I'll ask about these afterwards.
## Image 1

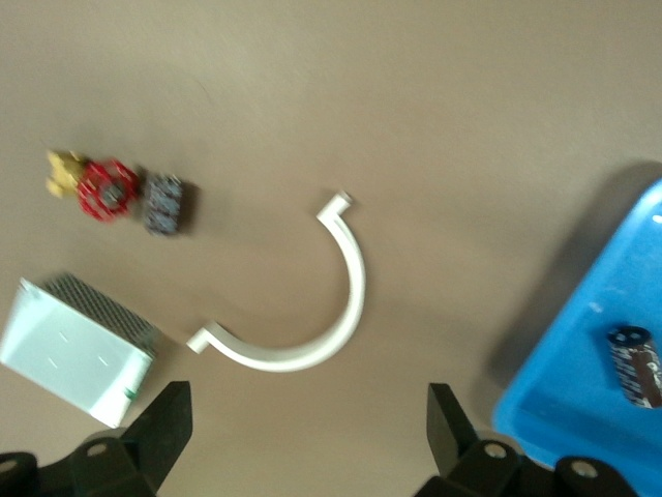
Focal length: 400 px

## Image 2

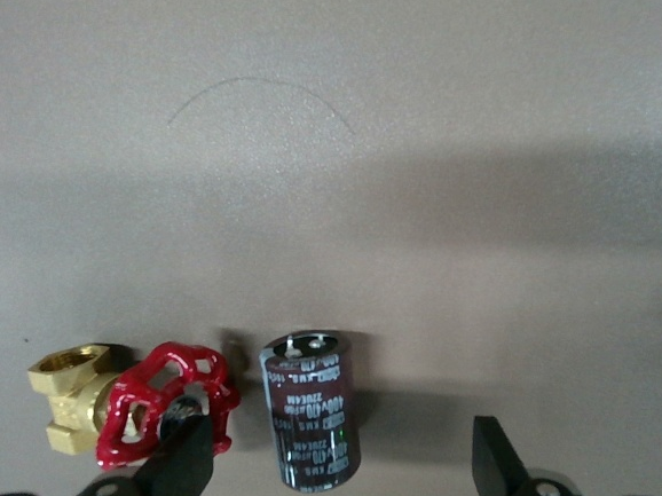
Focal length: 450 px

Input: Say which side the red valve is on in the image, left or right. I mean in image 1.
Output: left
